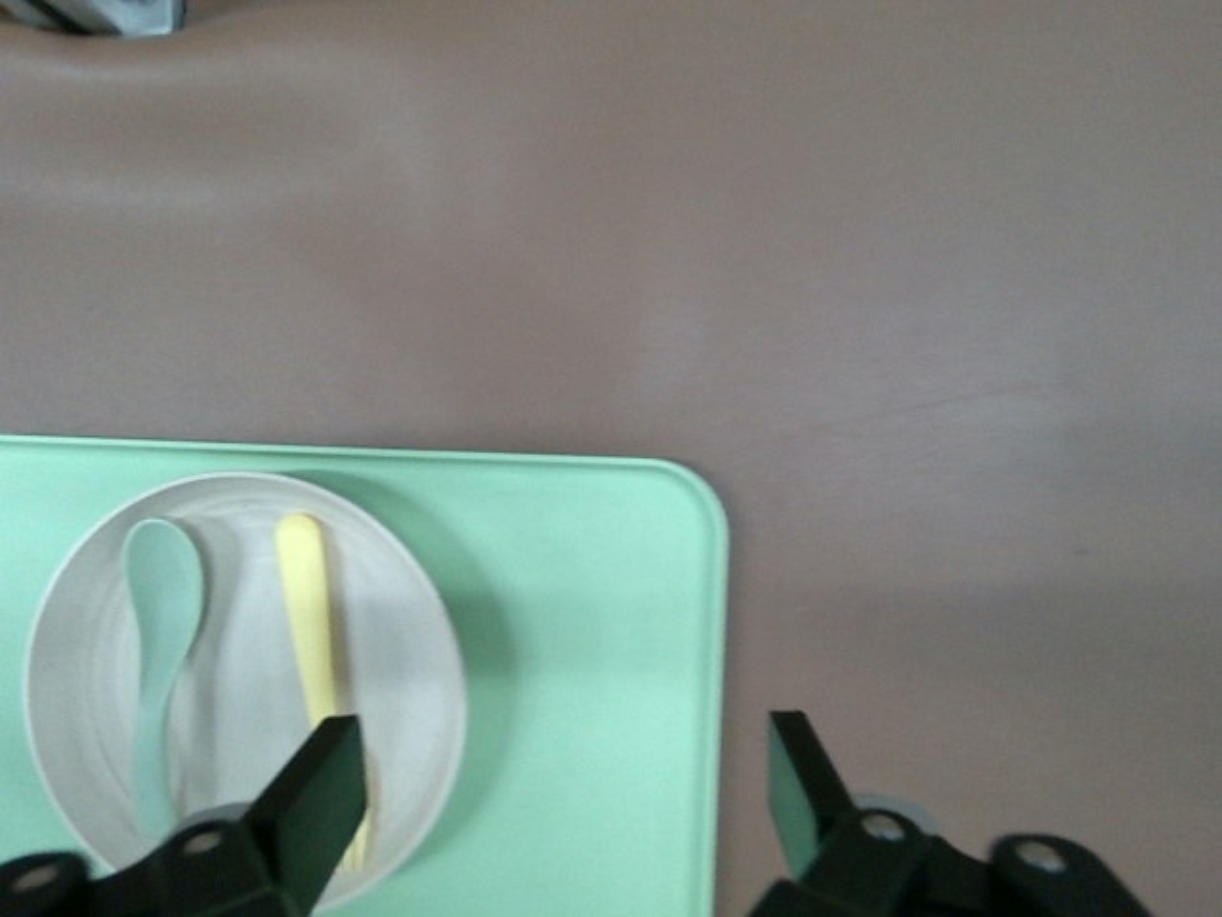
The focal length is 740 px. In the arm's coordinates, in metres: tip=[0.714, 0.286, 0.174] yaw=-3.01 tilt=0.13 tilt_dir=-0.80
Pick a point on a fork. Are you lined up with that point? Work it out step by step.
Fork: at (308, 595)
Going straight down, the gripper lands at: (618, 591)
Offset right in the image ≈ -0.140 m
Offset up in the image ≈ 0.000 m
Image right, in the arm's axes = (cos(yaw), sin(yaw)) = (cos(-3.01), sin(-3.01)) = (-0.991, -0.131)
Image up, in the arm's axes = (-sin(yaw), cos(yaw)) = (0.131, -0.991)
Move = offset right · image right + offset up · image up = -0.140 · (-0.991, -0.131) + 0.000 · (0.131, -0.991) = (0.139, 0.018) m
New position = tip + move = (0.714, 0.286) + (0.139, 0.018) = (0.853, 0.304) m
Distance to move = √(0.139² + 0.018²) = 0.140 m
Lined up (within 0.02 m)? 0.140 ≥ 0.02, so no
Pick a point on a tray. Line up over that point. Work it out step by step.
Tray: at (573, 633)
Going straight down, the gripper lands at: (618, 591)
Offset right in the image ≈ -0.021 m
Offset up in the image ≈ -0.018 m
Image right, in the arm's axes = (cos(yaw), sin(yaw)) = (cos(-3.01), sin(-3.01)) = (-0.991, -0.131)
Image up, in the arm's axes = (-sin(yaw), cos(yaw)) = (0.131, -0.991)
Move = offset right · image right + offset up · image up = -0.021 · (-0.991, -0.131) + (-0.018) · (0.131, -0.991) = (0.018, 0.021) m
New position = tip + move = (0.714, 0.286) + (0.018, 0.021) = (0.732, 0.307) m
Distance to move = √(0.018² + 0.021²) = 0.028 m
Lined up before the move (within 0.02 m)? 0.028 ≥ 0.02, so no
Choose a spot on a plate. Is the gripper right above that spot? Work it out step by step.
Plate: at (237, 660)
Going straight down, the gripper lands at: (618, 591)
Offset right in the image ≈ -0.178 m
Offset up in the image ≈ -0.032 m
Image right, in the arm's axes = (cos(yaw), sin(yaw)) = (cos(-3.01), sin(-3.01)) = (-0.991, -0.131)
Image up, in the arm's axes = (-sin(yaw), cos(yaw)) = (0.131, -0.991)
Move = offset right · image right + offset up · image up = -0.178 · (-0.991, -0.131) + (-0.032) · (0.131, -0.991) = (0.172, 0.055) m
New position = tip + move = (0.714, 0.286) + (0.172, 0.055) = (0.886, 0.341) m
Distance to move = √(0.172² + 0.055²) = 0.181 m
Lined up (within 0.02 m)? 0.181 ≥ 0.02, so no
